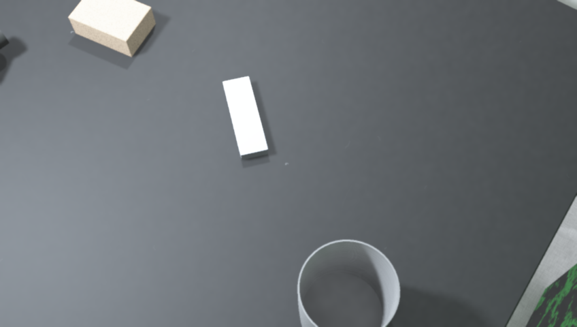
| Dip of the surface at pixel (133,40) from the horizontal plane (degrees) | 90 |
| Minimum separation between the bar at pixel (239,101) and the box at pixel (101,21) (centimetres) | 12.4 |
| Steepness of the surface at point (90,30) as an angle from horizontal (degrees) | 90 |
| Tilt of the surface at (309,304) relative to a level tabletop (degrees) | 0 |
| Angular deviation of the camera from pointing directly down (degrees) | 27 |
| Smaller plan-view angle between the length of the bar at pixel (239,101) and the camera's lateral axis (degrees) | 76 |
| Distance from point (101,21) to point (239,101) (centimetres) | 19.9 |
